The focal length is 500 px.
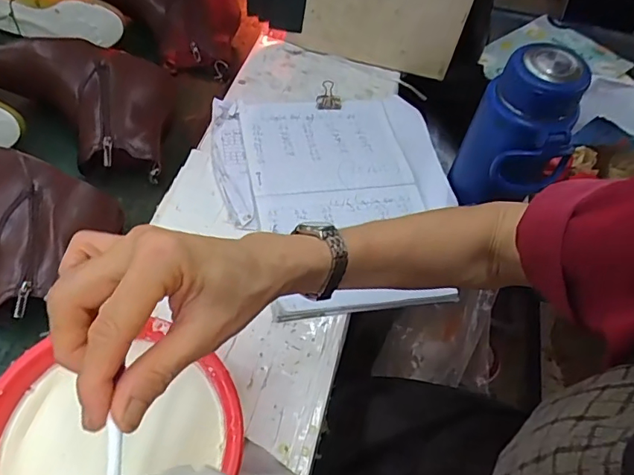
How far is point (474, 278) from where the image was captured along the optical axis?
16.13 inches

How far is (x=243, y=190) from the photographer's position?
58.8 centimetres

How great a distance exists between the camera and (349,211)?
594mm

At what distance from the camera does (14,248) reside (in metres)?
0.48

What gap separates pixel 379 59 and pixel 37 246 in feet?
1.80

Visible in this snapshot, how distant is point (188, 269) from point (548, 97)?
16.53 inches

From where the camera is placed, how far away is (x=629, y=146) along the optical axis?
0.68 metres

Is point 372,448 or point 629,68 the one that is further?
point 629,68

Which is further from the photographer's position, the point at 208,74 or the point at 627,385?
the point at 208,74

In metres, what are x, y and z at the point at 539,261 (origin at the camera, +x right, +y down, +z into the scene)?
(0.152, 0.017, 0.349)

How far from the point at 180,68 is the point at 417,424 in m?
0.59

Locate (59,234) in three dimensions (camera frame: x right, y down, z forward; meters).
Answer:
(-0.262, -0.003, 0.490)

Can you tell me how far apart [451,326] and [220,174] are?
44.2 cm

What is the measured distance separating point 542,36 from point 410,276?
0.90 m

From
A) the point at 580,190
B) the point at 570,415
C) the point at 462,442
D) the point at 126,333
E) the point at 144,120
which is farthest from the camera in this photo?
the point at 144,120

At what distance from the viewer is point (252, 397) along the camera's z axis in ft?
1.51

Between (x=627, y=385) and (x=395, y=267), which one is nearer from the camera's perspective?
(x=627, y=385)

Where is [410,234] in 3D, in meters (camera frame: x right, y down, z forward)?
(0.068, -0.002, 0.369)

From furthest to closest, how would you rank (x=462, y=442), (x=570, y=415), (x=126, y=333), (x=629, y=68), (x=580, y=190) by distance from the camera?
(x=629, y=68) → (x=462, y=442) → (x=580, y=190) → (x=570, y=415) → (x=126, y=333)

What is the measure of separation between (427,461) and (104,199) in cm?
42.3

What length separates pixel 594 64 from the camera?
1.01 meters

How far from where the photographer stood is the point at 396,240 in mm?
361

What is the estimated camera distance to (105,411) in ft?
0.76
